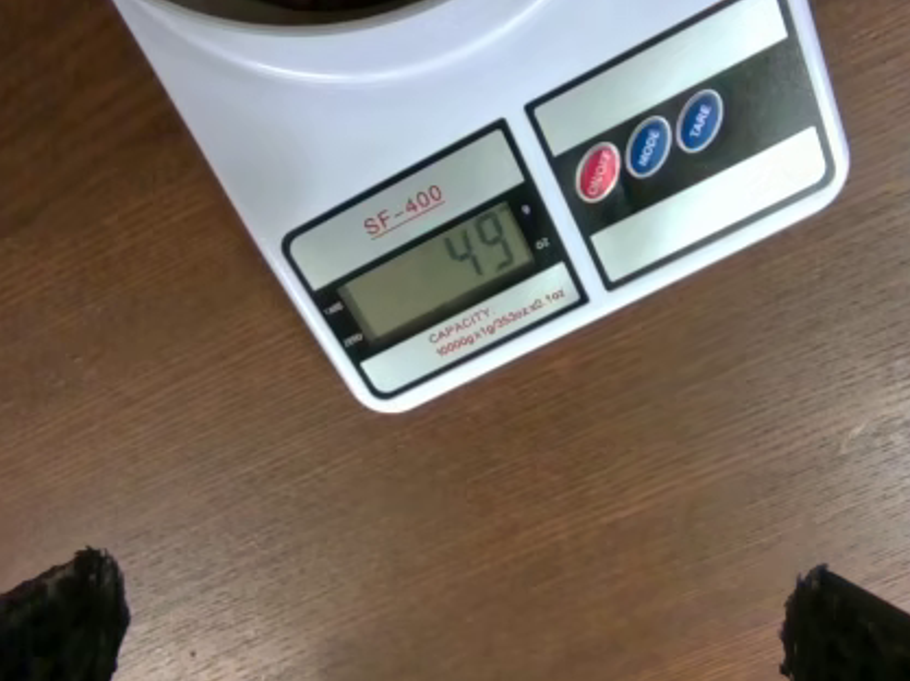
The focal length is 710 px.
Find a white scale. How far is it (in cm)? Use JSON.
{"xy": [503, 151], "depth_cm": 18.5}
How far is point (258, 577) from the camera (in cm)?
24.5
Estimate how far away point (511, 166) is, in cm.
18.6
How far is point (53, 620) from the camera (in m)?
0.084
